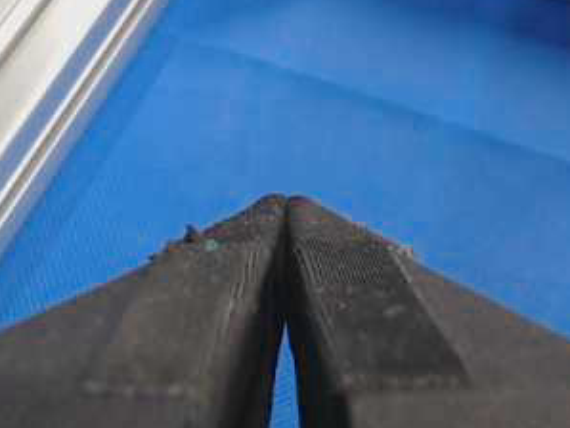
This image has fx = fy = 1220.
Distance of the point at (10, 165) from the lens?
=> roughly 254mm
Distance of the point at (454, 316) from the lens?
=> roughly 94mm
Distance of the point at (337, 27) from the lens?
=> roughly 305mm
Distance of the point at (131, 342) from the lens?
=> roughly 88mm
Distance of the point at (477, 245) from the lens?
=> roughly 267mm
Distance of the point at (379, 62) from the lens?
=> roughly 299mm
